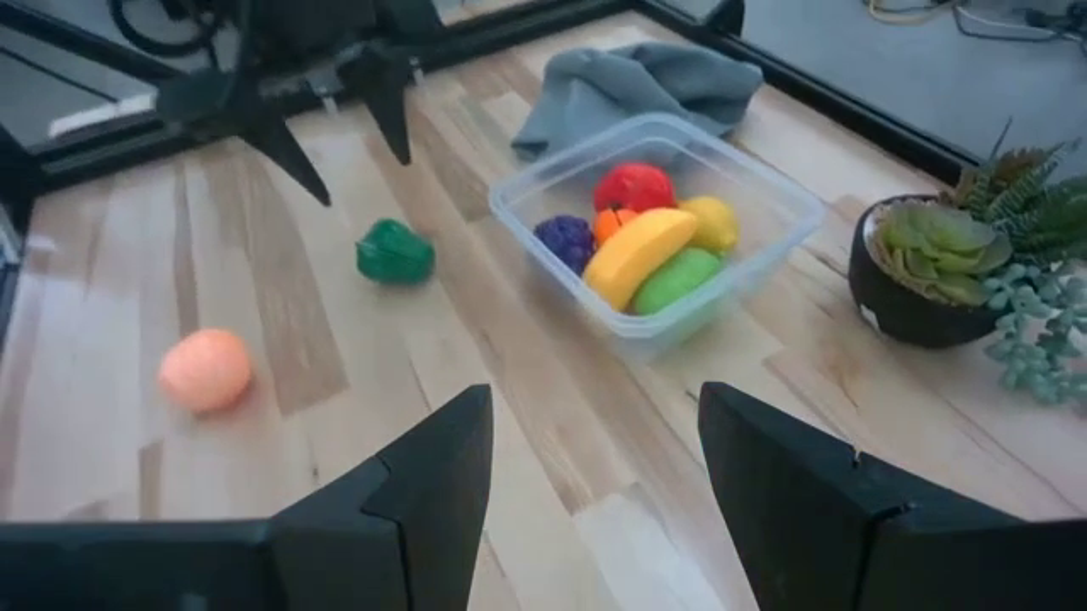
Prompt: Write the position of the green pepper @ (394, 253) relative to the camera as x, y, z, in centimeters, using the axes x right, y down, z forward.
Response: [-11.0, -4.0, 40.3]

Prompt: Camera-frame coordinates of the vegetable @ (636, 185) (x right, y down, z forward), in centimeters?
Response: [6.5, -8.9, 39.9]

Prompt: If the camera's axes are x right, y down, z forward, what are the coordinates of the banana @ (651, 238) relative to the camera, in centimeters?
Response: [6.4, -4.3, 33.5]

